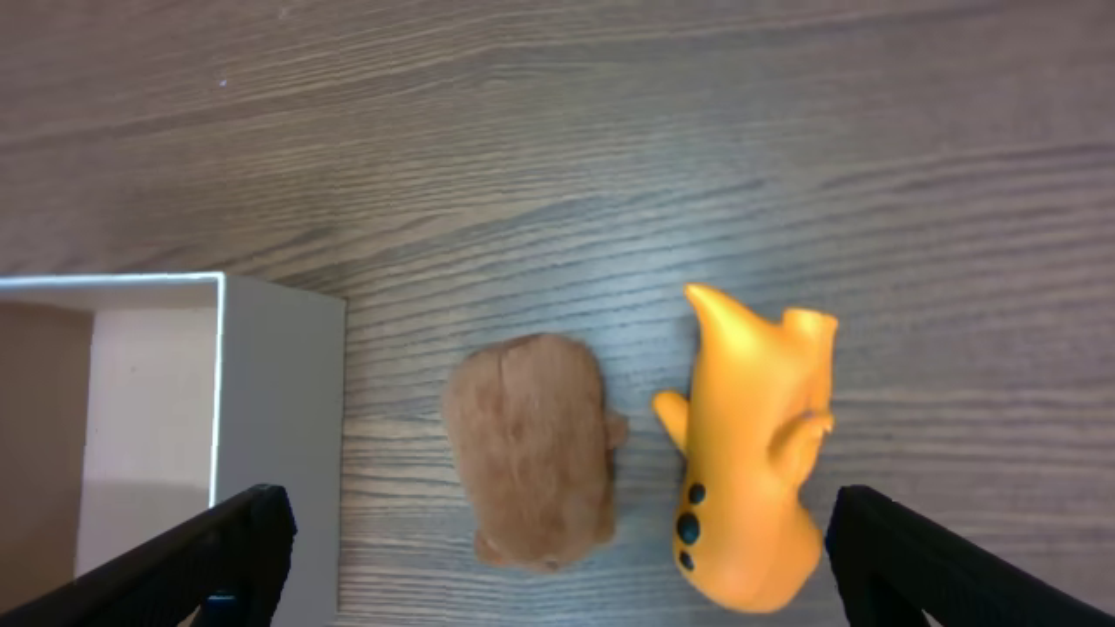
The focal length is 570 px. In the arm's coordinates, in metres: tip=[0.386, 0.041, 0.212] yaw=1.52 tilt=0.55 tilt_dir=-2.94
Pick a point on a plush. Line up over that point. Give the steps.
Plush: pixel (535, 434)
Going straight down, the gripper lands at: (610, 419)
Error right in the picture ~ -0.028 m
Error up in the picture ~ -0.001 m
Picture right, in the arm's axes = (cos(yaw), sin(yaw)) = (cos(1.52), sin(1.52)) = (0.051, 0.999)
Picture up, in the arm's axes = (-sin(yaw), cos(yaw)) = (-0.999, 0.051)
Move = error right * picture right + error up * picture up = -0.028 * (0.051, 0.999) + (-0.001) * (-0.999, 0.051) = (0.000, -0.028) m
Goal = tip + move = (0.386, 0.041) + (0.000, -0.028) = (0.386, 0.013) m
Distance to move = sqrt(0.000**2 + (-0.028)**2) = 0.028 m
Lined up before moving (within 0.02 m)? 0.028 >= 0.02, so no
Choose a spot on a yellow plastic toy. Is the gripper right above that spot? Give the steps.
Yellow plastic toy: pixel (750, 427)
Going straight down, the gripper lands at: (610, 419)
Error right in the picture ~ 0.062 m
Error up in the picture ~ 0.001 m
Picture right, in the arm's axes = (cos(yaw), sin(yaw)) = (cos(1.52), sin(1.52)) = (0.051, 0.999)
Picture up, in the arm's axes = (-sin(yaw), cos(yaw)) = (-0.999, 0.051)
Move = error right * picture right + error up * picture up = 0.062 * (0.051, 0.999) + 0.001 * (-0.999, 0.051) = (0.002, 0.062) m
Goal = tip + move = (0.386, 0.041) + (0.002, 0.062) = (0.388, 0.103) m
Distance to move = sqrt(0.002**2 + 0.062**2) = 0.062 m
Lined up (within 0.02 m)? 0.062 >= 0.02, so no
